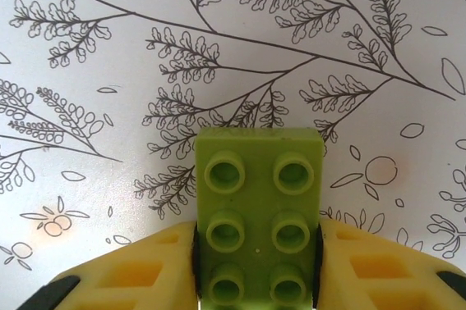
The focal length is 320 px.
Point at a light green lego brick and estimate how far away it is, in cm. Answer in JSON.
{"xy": [258, 175], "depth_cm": 7.9}
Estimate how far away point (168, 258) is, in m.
0.070
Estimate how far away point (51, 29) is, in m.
0.081
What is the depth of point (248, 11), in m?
0.080
